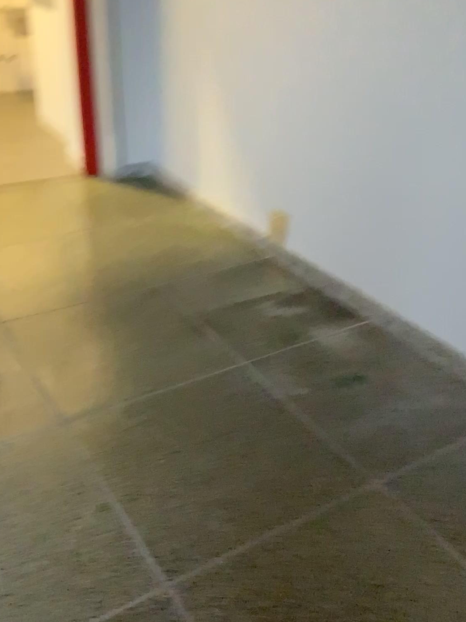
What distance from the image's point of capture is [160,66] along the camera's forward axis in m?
3.71

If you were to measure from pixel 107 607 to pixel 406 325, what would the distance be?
155cm

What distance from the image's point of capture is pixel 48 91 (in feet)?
14.3

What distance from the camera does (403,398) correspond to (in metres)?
2.25

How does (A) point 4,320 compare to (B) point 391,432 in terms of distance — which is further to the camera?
(A) point 4,320

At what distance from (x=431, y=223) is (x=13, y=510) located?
1640 mm

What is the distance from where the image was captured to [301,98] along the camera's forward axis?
2774 mm

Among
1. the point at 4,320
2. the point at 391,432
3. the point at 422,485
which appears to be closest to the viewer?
the point at 422,485

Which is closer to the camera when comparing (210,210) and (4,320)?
(4,320)

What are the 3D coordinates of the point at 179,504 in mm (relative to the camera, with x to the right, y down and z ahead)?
(-147, 527, 1786)

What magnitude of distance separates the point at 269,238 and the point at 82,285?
0.92 meters

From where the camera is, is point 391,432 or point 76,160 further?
point 76,160

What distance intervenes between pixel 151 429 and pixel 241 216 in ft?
5.16

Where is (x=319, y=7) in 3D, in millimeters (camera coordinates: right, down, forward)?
(329, -1153, 2564)

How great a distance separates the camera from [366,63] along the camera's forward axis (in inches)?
95.5

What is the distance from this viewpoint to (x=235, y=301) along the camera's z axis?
2.81 meters

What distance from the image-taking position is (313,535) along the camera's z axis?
5.60 feet

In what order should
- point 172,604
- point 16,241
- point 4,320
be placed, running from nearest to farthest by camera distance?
point 172,604 → point 4,320 → point 16,241

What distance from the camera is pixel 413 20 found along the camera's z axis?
221cm

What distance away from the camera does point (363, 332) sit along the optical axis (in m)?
2.63

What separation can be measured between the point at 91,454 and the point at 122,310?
867 mm

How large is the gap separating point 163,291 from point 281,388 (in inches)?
32.3

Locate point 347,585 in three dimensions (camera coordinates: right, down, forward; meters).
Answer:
(0.28, 0.66, 1.57)
